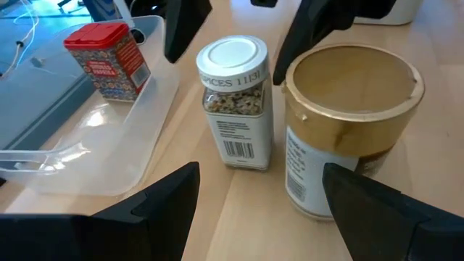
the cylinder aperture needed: 0.057 m
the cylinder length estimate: 0.107 m
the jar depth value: 0.146 m
